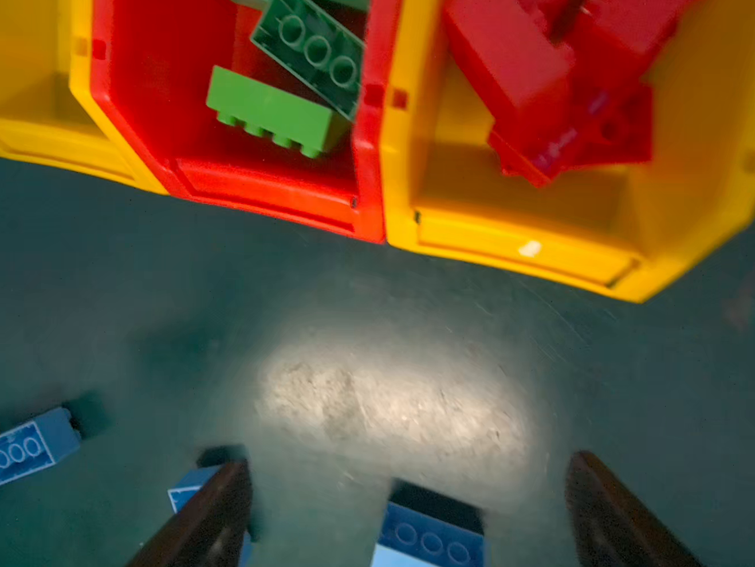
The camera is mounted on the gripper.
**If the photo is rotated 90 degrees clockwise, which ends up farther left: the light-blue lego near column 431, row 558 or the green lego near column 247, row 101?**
the light-blue lego

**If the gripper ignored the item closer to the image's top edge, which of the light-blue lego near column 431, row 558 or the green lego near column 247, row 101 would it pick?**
the light-blue lego

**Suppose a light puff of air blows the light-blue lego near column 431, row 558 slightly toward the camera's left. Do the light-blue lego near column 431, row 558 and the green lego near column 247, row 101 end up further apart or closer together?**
closer together

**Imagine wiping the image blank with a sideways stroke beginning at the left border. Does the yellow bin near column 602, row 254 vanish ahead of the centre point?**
no

